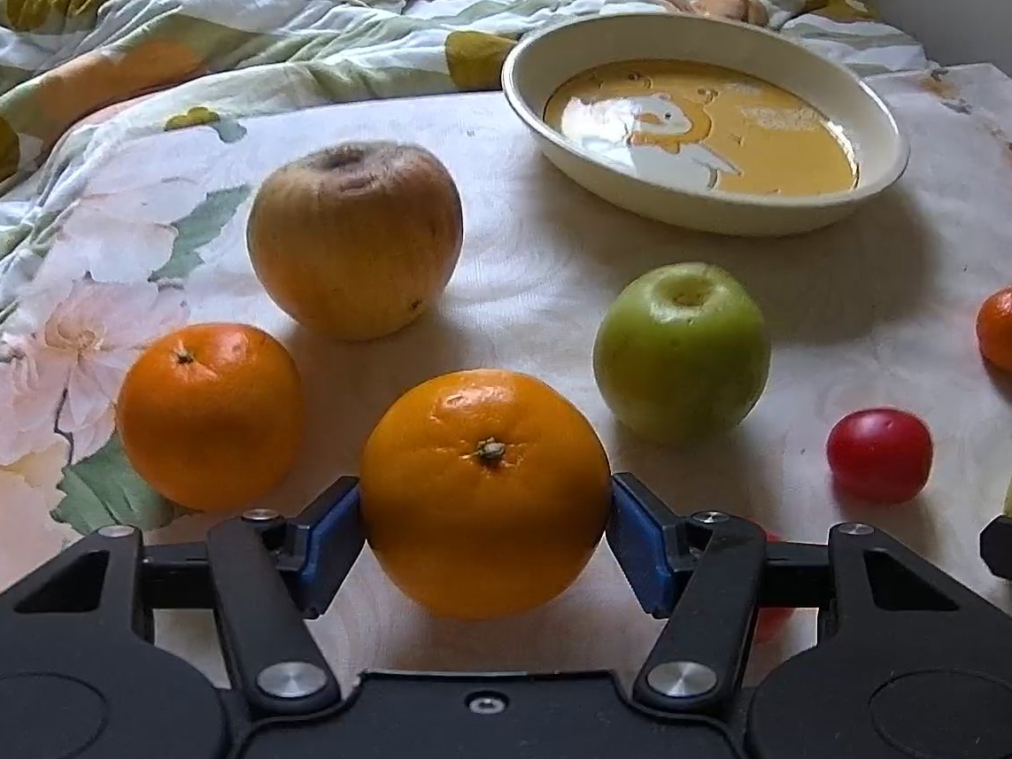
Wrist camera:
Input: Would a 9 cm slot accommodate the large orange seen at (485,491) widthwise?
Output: Yes.
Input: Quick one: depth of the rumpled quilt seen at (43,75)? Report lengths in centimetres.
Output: 70.3 cm.
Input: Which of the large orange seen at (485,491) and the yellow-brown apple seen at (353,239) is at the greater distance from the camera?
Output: The yellow-brown apple.
